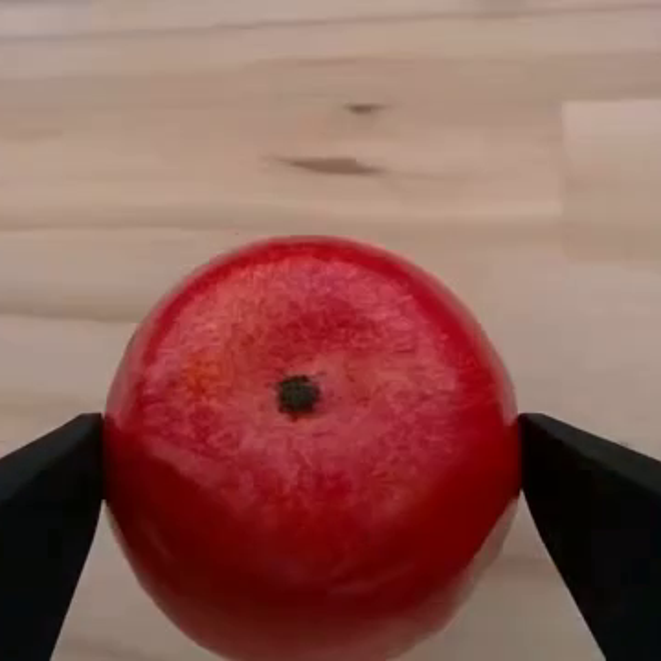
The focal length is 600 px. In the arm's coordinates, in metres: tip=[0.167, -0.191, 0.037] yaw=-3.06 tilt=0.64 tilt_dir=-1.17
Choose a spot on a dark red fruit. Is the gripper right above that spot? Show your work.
Dark red fruit: at (314, 459)
Where the gripper would land: (321, 436)
Error right in the picture ≈ 0.003 m
Error up in the picture ≈ -0.005 m
Picture right, in the arm's axes = (cos(yaw), sin(yaw)) = (cos(-3.06), sin(-3.06)) = (-0.997, -0.082)
Picture up, in the arm's axes = (-sin(yaw), cos(yaw)) = (0.082, -0.997)
Move = error right × picture right + error up × picture up = 0.003 × (-0.997, -0.082) + (-0.005) × (0.082, -0.997) = (-0.003, 0.005) m
Goal = tip + move = (0.167, -0.191) + (-0.003, 0.005) = (0.164, -0.186) m
Distance to move = √((-0.003)² + 0.005²) = 0.006 m
Lined up (within 0.02 m)? 0.006 < 0.02, so yes
